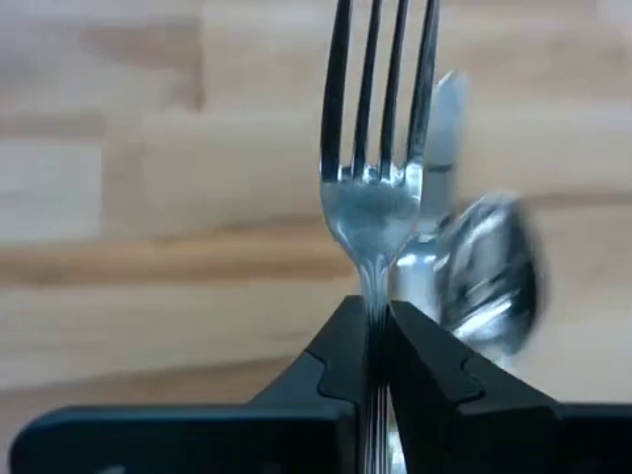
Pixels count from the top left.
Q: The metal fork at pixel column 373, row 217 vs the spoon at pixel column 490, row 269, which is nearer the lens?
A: The metal fork
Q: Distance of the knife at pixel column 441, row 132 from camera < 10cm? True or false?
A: False
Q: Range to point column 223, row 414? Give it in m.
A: About 0.035m
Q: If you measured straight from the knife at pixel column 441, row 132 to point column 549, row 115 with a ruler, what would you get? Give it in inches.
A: About 2.0in
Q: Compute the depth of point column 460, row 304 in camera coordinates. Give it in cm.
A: About 15.0cm
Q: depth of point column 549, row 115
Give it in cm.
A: About 17.7cm
